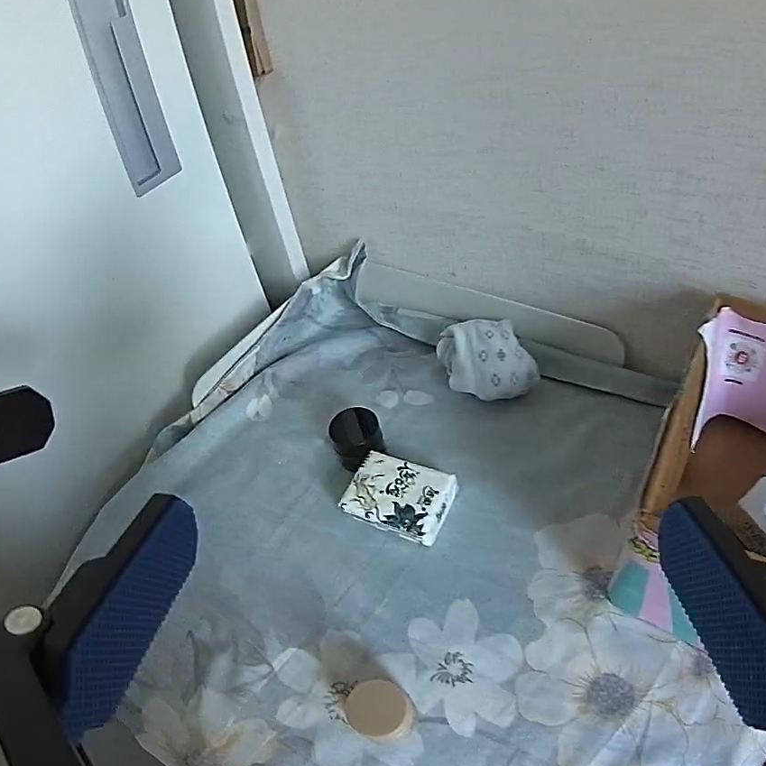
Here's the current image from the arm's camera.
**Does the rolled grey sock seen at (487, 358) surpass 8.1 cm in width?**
no

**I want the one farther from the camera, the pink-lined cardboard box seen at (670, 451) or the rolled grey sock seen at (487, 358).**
the rolled grey sock

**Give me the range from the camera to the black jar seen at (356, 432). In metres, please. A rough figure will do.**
~0.35 m

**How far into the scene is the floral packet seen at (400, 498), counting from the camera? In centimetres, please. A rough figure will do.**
~31 cm

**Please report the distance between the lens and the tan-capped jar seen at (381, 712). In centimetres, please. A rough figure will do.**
~22 cm

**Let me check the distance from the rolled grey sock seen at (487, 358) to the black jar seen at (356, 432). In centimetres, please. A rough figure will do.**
~10 cm

